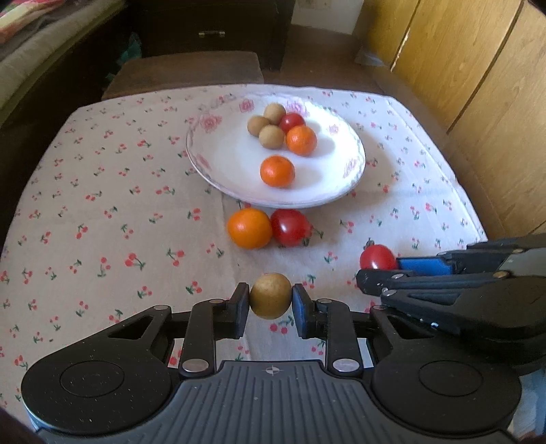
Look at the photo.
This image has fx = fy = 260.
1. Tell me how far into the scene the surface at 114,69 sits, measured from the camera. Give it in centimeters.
roughly 52.0 centimeters
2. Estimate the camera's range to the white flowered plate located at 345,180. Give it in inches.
roughly 9.3 inches
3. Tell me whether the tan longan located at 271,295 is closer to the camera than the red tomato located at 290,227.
yes
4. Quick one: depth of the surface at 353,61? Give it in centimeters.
roughly 107.8 centimeters
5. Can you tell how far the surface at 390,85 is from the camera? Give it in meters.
roughly 0.884 meters
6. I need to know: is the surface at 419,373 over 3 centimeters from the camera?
yes
